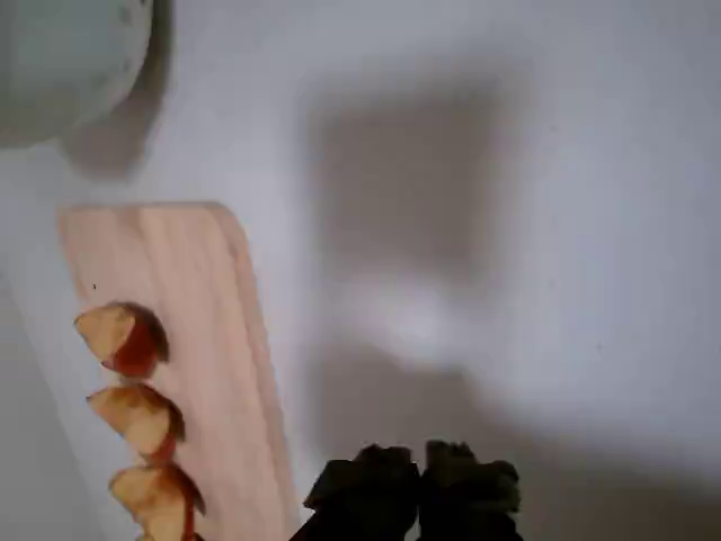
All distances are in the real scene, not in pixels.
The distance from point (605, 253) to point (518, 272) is 0.5in.
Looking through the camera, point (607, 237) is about 2.6in away.
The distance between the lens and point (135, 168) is 5.5in.
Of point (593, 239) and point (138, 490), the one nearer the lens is point (593, 239).
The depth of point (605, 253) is 2.6in.
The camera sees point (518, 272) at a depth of 3.0in.
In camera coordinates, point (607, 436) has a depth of 3.0in.
